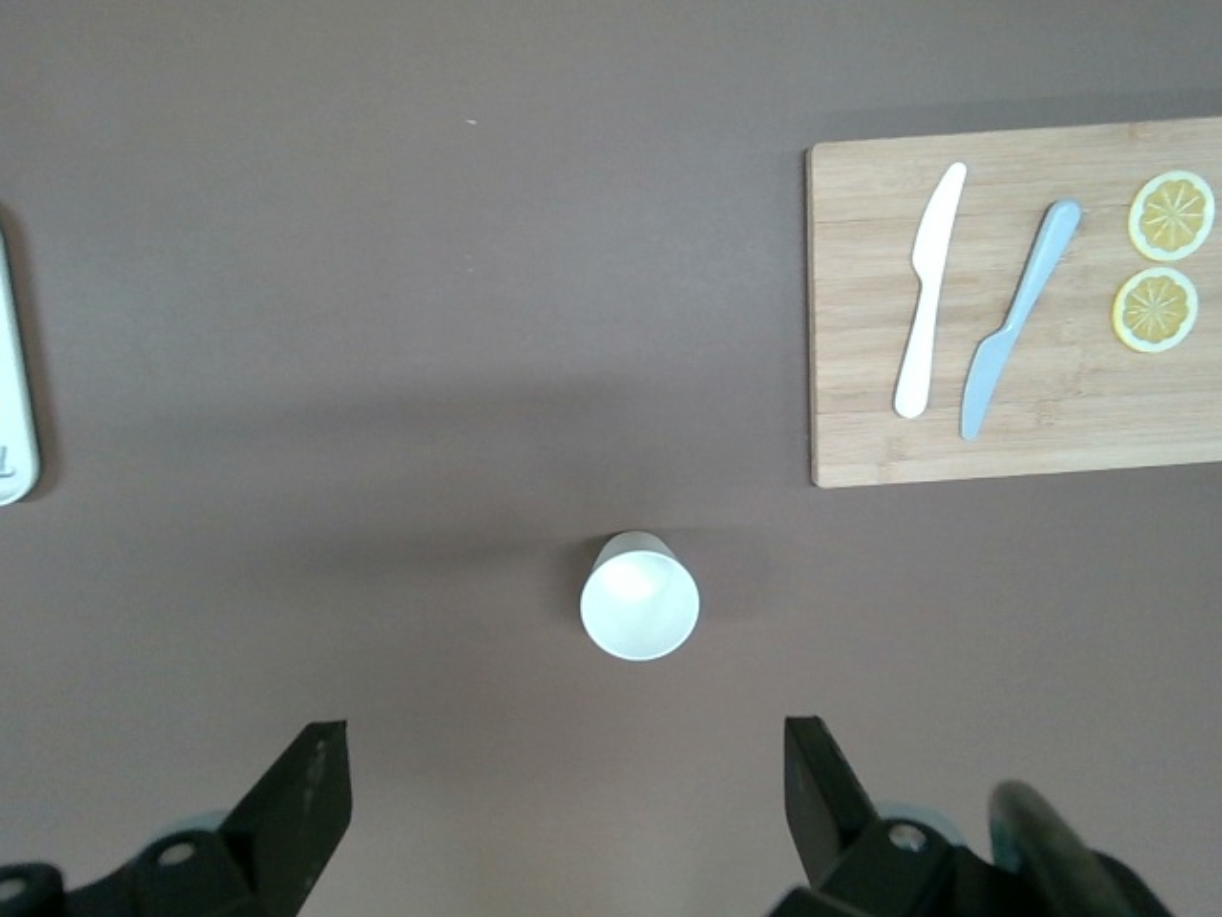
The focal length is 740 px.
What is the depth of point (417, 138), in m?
0.500
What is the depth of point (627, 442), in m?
0.543
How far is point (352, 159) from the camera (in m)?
0.502
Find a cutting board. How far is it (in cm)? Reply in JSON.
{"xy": [1083, 402], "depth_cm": 52.6}
